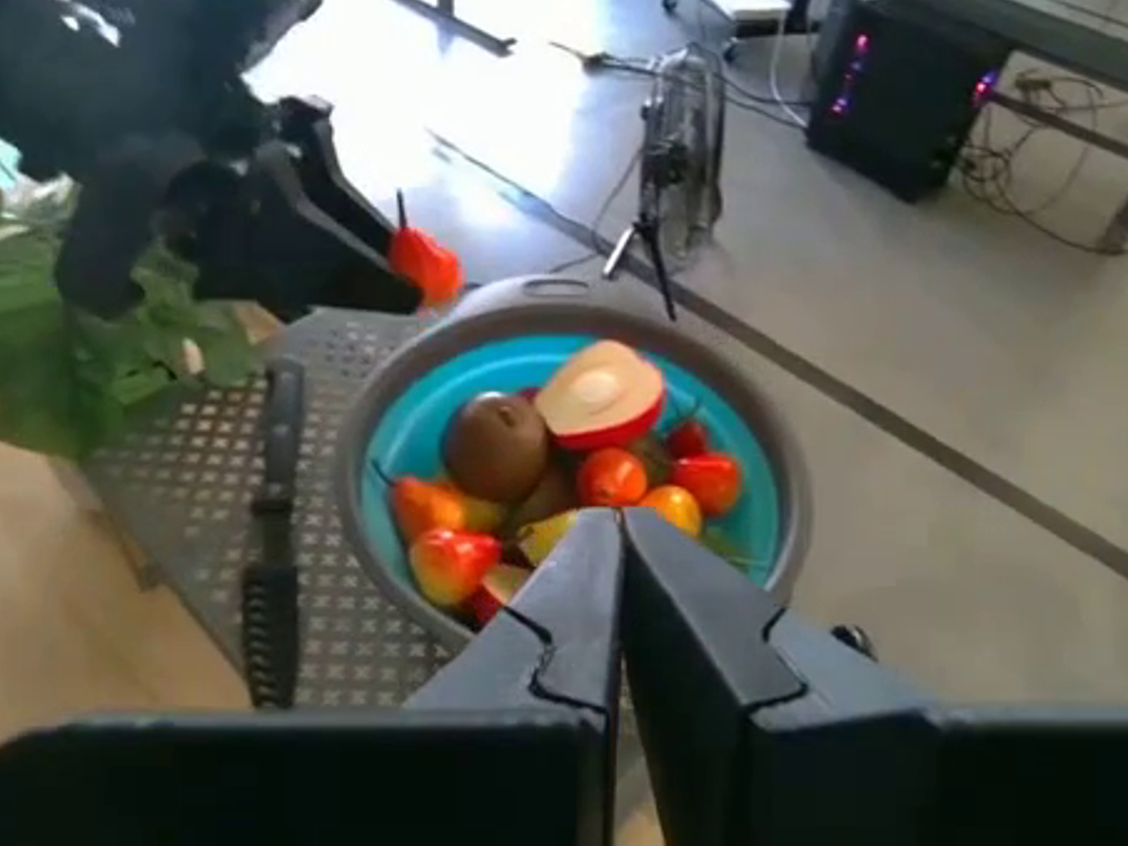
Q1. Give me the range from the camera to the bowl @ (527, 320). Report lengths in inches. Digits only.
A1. 16.0

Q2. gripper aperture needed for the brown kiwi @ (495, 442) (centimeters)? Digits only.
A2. 4.6

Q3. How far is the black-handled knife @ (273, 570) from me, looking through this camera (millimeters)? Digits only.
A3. 369

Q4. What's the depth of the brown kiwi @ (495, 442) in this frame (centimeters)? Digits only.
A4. 35.1

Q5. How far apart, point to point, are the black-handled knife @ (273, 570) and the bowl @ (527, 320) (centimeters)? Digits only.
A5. 16.9

